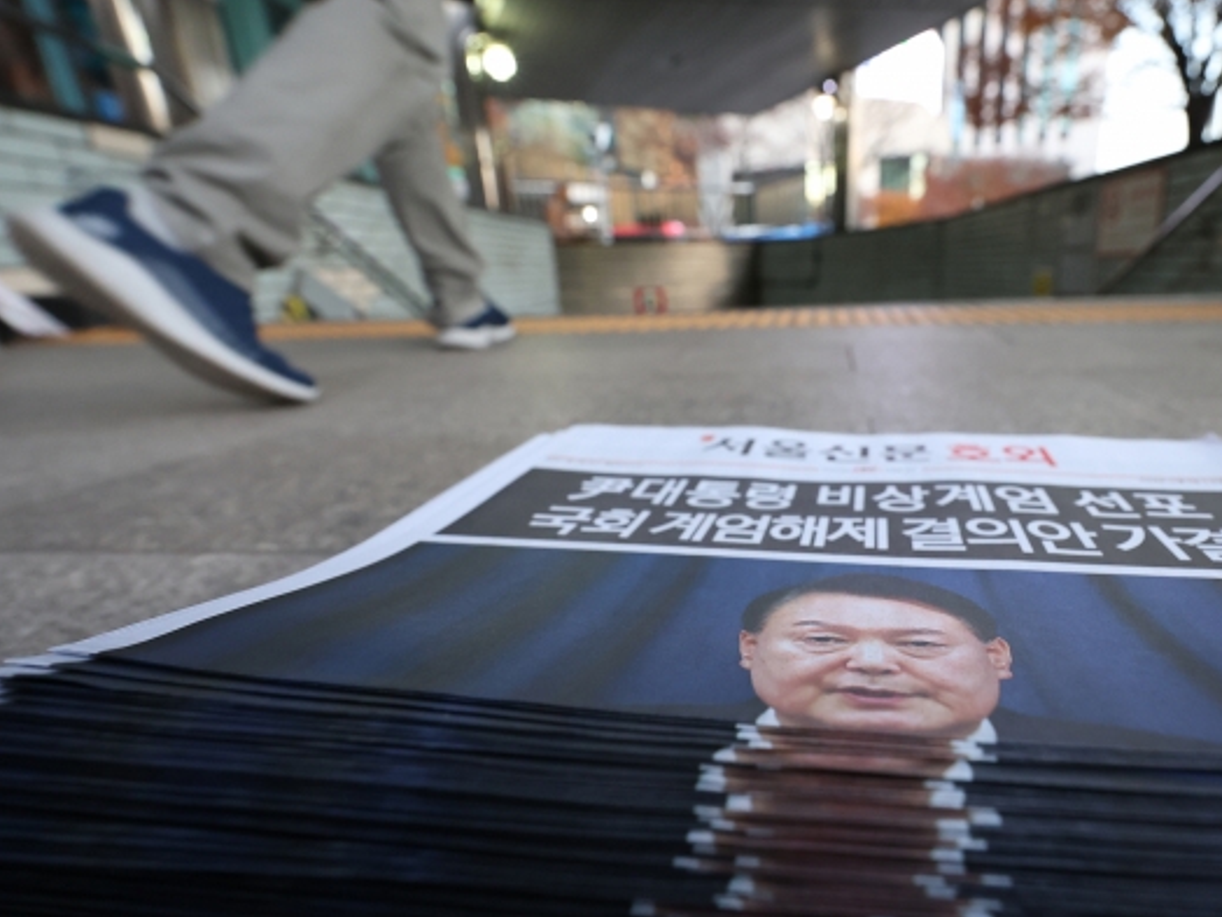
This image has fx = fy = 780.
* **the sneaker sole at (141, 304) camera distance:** 613mm
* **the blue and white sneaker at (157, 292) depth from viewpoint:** 620mm
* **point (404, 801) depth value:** 235mm
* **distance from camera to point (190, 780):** 240mm
